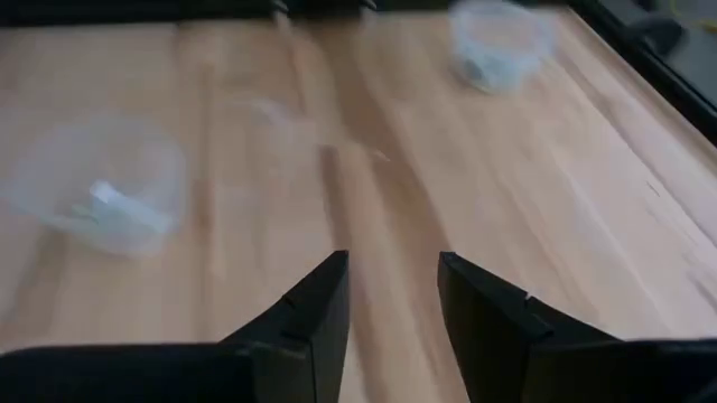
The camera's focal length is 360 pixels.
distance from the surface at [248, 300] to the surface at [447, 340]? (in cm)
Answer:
Roughly 13.9 centimeters.
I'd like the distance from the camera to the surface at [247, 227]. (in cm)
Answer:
Roughly 28.4 centimeters.
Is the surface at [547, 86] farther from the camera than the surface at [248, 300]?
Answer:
Yes.
